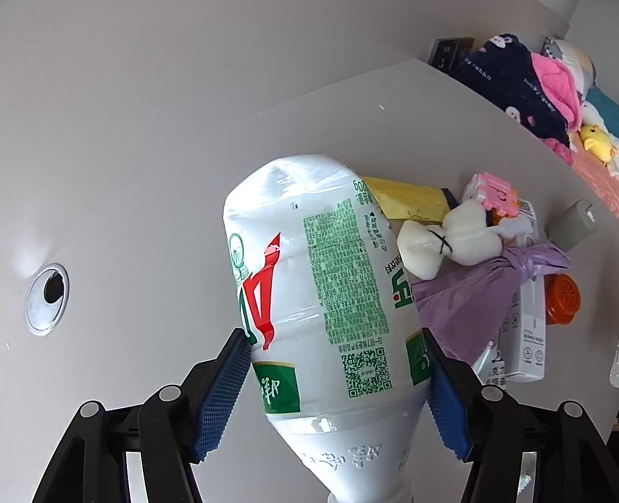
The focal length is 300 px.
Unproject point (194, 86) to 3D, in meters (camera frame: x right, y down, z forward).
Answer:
(-0.102, -0.143, 0.215)

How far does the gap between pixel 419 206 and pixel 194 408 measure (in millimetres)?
202

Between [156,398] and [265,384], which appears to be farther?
[265,384]

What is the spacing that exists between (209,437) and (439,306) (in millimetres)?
133

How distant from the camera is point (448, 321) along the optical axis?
0.146m

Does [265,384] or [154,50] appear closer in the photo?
[265,384]

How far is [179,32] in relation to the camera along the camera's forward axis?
166 millimetres

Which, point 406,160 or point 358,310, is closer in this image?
point 358,310

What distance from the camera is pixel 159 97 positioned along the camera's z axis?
0.199 meters

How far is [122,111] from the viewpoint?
0.602 feet

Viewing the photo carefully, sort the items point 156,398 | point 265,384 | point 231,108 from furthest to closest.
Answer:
point 231,108 → point 265,384 → point 156,398

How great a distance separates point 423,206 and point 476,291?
0.282 feet

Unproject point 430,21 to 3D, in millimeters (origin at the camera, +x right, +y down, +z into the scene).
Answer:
(181, -371, 335)

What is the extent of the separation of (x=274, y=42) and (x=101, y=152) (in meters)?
0.184

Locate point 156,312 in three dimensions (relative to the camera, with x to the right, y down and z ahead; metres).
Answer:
(-0.107, 0.040, 0.182)

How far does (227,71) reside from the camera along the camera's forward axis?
22.6cm

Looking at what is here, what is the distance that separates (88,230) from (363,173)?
254mm

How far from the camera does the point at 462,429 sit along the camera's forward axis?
6.0 cm

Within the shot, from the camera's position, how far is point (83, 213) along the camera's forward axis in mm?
212

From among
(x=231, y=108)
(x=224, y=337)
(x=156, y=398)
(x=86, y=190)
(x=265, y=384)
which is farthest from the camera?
(x=231, y=108)

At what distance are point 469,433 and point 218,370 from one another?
7.6cm

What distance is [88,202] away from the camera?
210 millimetres

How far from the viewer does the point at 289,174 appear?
107 mm
